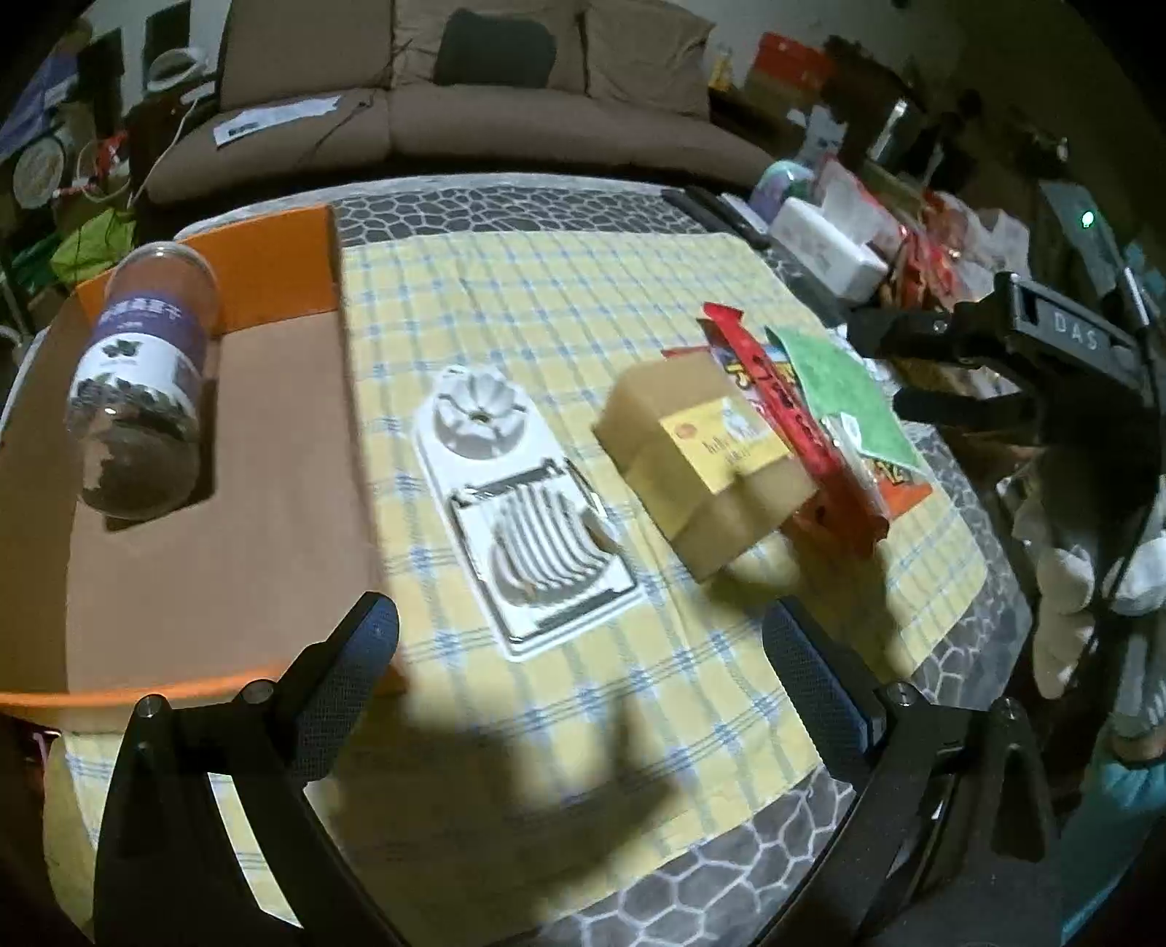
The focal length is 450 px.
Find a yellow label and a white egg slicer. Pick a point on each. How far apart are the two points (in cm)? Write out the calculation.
Yellow label: at (707, 460), depth ≈ 22.8 cm
White egg slicer: at (518, 503), depth ≈ 23.7 cm
Difference in the image plane ≈ 10.2 cm
Depth difference = 23.7 - 22.8 = 0.9 cm
Distance = √(difference in the image plane² + depth difference²) = √(10.2² + 0.9²) = 10.2 cm
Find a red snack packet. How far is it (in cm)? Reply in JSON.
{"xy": [788, 409], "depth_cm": 31.9}
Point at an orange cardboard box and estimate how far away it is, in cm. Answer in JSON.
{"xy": [278, 277], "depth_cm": 25.9}
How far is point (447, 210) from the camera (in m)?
0.438
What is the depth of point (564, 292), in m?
0.385
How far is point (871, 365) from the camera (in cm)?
47.8
